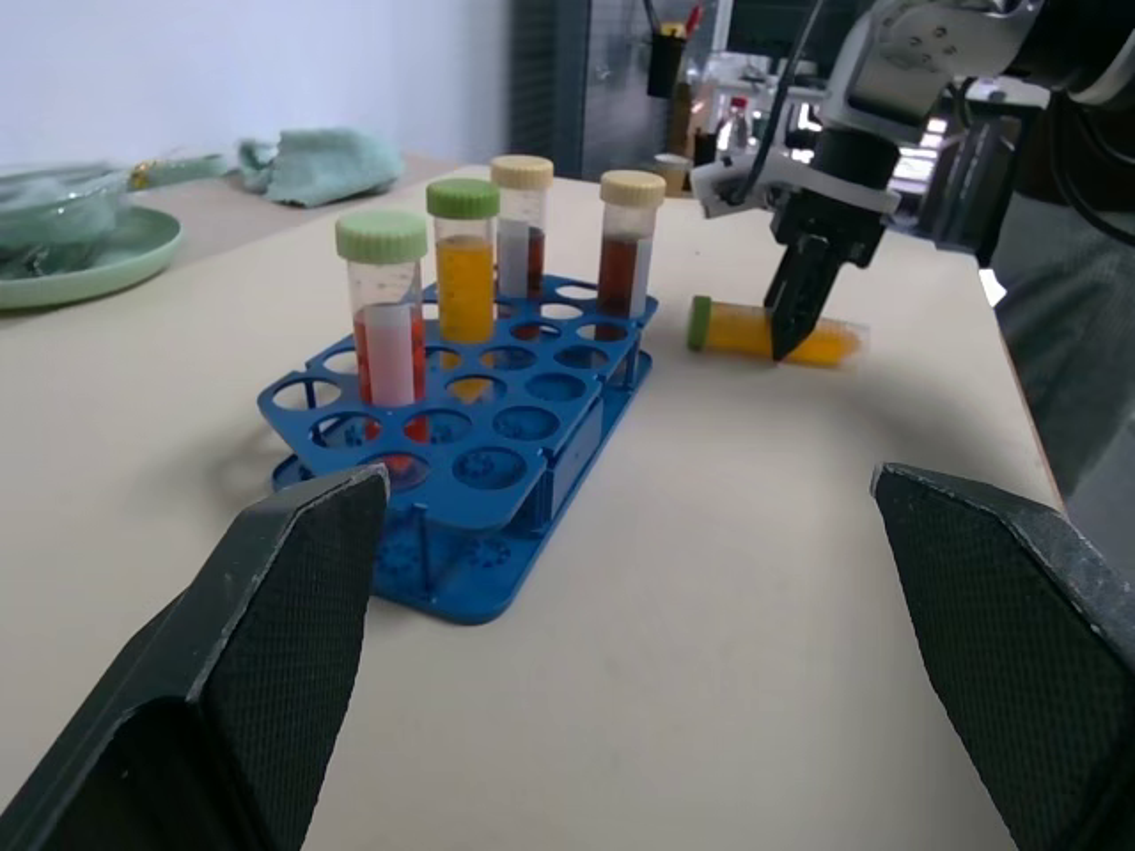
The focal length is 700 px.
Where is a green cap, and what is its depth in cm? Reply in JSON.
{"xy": [380, 238], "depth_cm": 25.5}
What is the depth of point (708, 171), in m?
0.43
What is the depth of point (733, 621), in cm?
26.0
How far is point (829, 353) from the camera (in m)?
0.45
